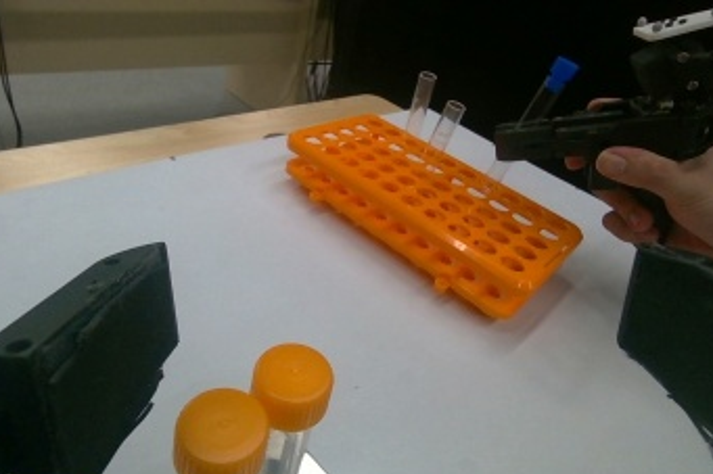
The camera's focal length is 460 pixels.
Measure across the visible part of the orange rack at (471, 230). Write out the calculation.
Real size ≈ 24.0 cm
Opposite edges: (289, 136), (545, 278)
Apparent size = √((545 - 289)² + (278 - 136)²) = 293 px
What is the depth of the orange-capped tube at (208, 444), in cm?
10.0
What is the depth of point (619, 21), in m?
0.957
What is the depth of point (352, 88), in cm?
155.0
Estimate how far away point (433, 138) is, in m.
0.370
